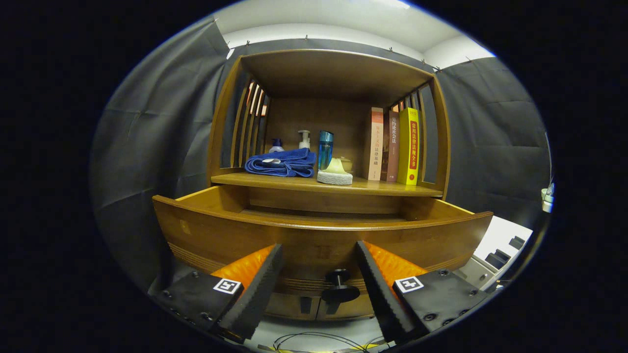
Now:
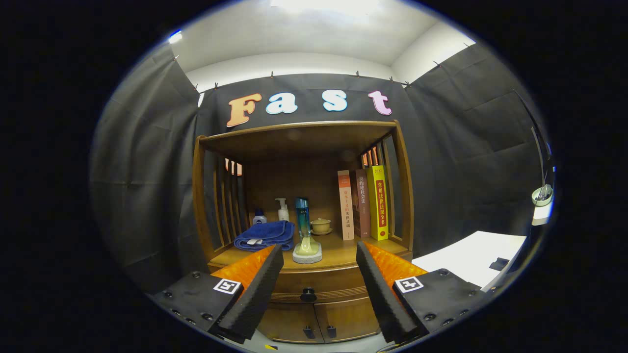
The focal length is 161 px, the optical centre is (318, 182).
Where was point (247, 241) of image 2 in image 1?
[262, 160]
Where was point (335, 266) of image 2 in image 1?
[368, 189]
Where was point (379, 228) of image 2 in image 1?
[409, 170]
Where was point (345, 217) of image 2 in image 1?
[373, 153]
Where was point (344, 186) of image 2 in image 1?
[377, 122]
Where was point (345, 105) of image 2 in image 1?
hidden
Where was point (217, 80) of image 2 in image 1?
[249, 39]
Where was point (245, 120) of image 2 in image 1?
hidden
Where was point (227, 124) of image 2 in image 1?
hidden
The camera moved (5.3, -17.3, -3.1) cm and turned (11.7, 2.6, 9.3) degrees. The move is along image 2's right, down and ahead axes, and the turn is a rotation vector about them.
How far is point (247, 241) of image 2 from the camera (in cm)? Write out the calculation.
Same point in image 1: (262, 160)
Lens distortion: too large to triangulate
Depth ≈ 44.7 cm
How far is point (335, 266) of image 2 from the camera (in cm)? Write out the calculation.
Same point in image 1: (368, 189)
Lens distortion: too large to triangulate
Depth ≈ 34.8 cm
